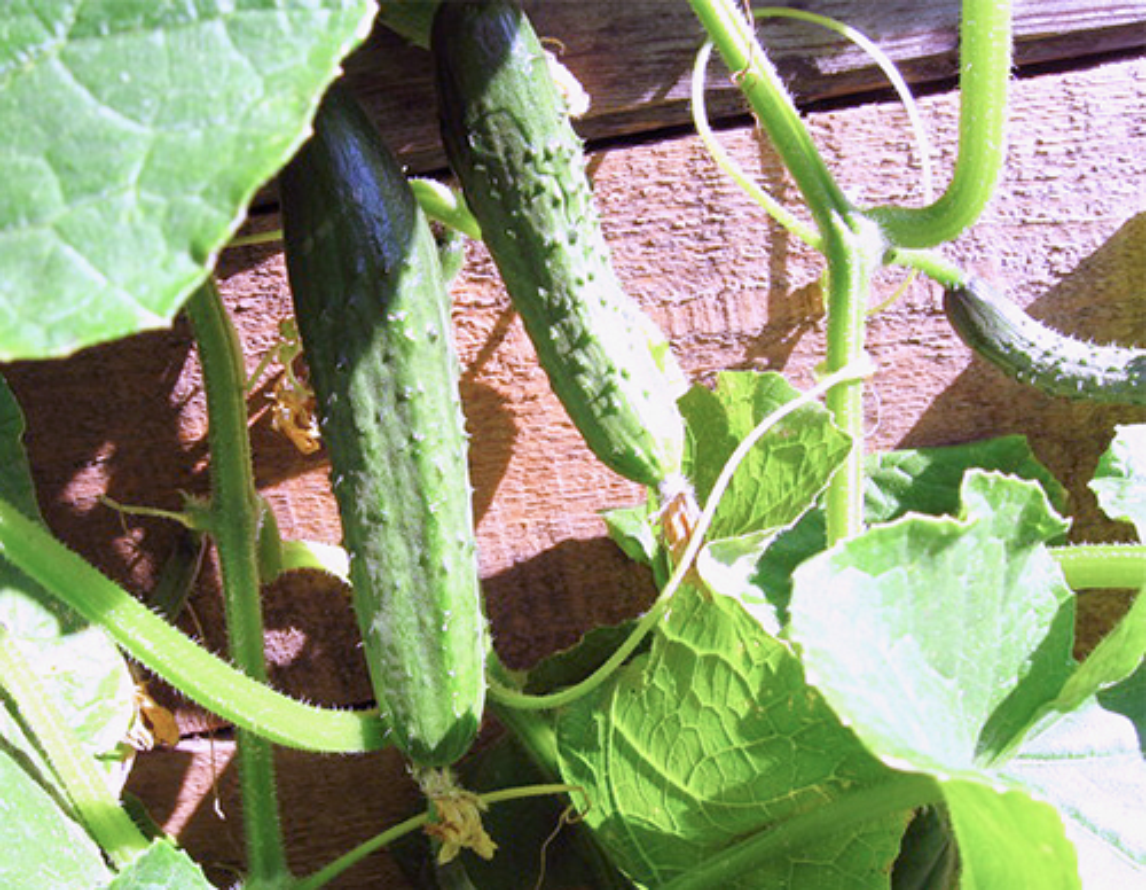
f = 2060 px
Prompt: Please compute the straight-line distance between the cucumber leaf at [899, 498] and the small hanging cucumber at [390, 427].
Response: 13.8 cm

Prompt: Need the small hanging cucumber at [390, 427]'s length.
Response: 12.9 cm

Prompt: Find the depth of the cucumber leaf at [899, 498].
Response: 47.0 cm

